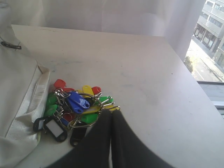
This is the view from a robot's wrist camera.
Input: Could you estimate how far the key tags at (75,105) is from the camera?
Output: About 33.4cm from the camera.
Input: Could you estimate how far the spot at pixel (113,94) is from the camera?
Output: Its depth is about 39.9cm.
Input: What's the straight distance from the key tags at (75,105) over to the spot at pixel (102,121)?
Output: I get 24.7cm.
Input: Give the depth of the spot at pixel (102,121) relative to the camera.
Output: Somewhere near 9.7cm.
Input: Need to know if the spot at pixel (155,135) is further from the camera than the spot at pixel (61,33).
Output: Nope
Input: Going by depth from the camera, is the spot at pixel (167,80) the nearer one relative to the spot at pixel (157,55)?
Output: Yep
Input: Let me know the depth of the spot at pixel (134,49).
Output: The depth is 60.6cm.
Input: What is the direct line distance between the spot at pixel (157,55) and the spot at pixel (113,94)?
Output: I get 26.0cm.
